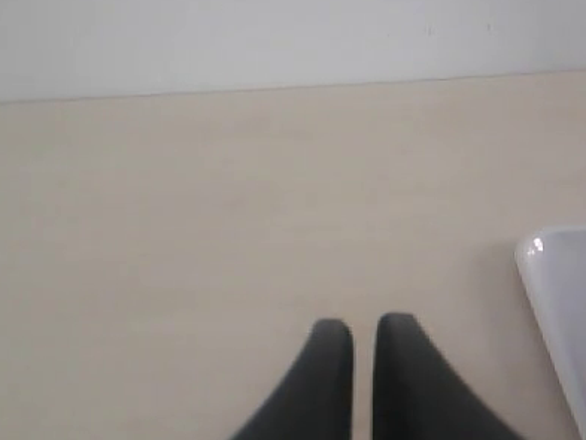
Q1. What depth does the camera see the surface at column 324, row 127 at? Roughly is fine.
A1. Roughly 60 centimeters.

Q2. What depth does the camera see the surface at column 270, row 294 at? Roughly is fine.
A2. Roughly 43 centimeters.

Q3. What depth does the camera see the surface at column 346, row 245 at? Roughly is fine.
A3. Roughly 46 centimeters.

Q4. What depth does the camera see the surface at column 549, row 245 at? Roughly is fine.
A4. Roughly 43 centimeters.

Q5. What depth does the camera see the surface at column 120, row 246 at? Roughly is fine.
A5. Roughly 48 centimeters.

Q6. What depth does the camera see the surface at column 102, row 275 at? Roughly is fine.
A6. Roughly 46 centimeters.

